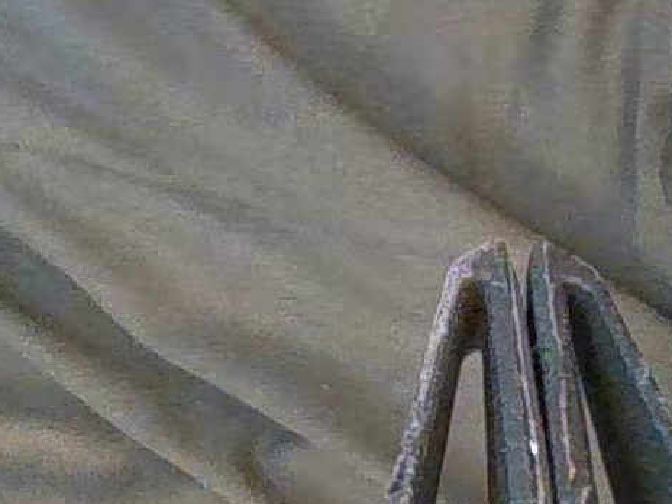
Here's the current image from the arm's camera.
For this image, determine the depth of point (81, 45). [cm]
24.1 centimeters
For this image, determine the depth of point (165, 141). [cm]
23.6 centimeters
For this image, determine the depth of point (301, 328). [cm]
22.9 centimeters
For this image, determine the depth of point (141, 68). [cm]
23.7 centimeters
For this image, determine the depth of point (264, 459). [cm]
23.6 centimeters
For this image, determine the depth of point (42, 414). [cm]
25.3 centimeters
